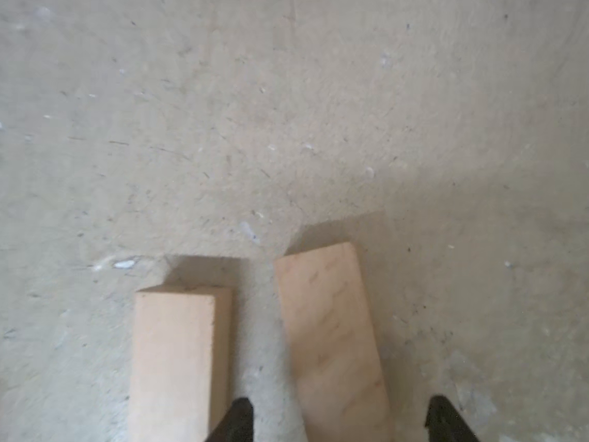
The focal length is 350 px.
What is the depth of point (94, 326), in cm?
11.8
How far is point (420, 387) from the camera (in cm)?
11.2
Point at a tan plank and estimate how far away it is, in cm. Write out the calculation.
Position in the image: (337, 371)
Endpoints: (298, 397), (383, 379)
Span in the image = sqrt((383 - 298)^2 + (397 - 379)^2) = 87 px
Physical span ≈ 2.5 cm
Depth = focal length * physical span / span in the image = 350 * 2.5 / 87 = 10.1 cm
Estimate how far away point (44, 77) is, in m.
0.121
